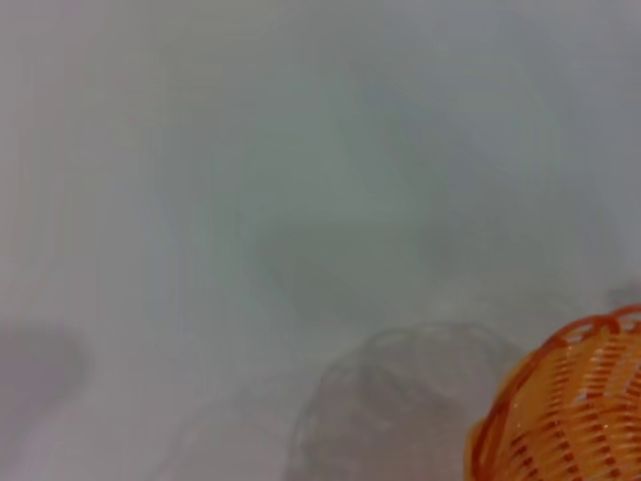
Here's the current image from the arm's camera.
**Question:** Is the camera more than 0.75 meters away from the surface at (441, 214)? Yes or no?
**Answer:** no

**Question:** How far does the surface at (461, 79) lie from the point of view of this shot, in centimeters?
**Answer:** around 41.1 centimeters

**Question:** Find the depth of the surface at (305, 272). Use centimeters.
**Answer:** around 28.8 centimeters

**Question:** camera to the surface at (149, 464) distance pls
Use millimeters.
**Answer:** around 220 millimeters

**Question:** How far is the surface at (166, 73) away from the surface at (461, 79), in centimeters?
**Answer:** around 20.5 centimeters

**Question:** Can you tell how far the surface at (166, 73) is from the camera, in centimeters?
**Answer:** around 30.0 centimeters

